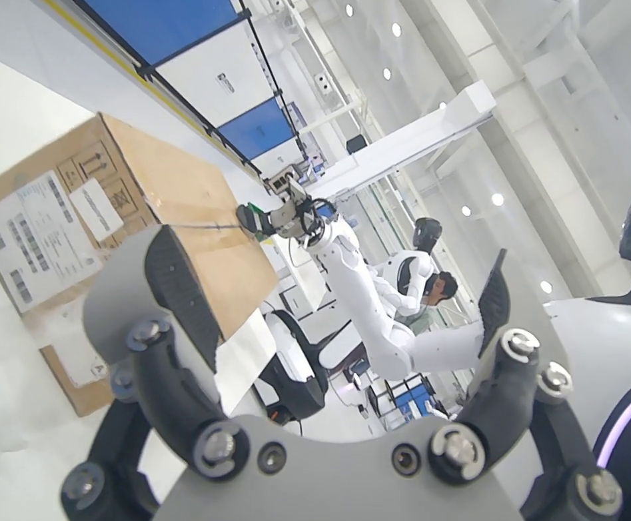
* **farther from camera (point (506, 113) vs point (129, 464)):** Point (506, 113).
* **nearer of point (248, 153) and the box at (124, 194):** The box at (124, 194).
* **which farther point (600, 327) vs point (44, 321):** Point (600, 327).
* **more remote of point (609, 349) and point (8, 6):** Point (8, 6).
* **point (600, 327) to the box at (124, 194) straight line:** 53.0 cm.
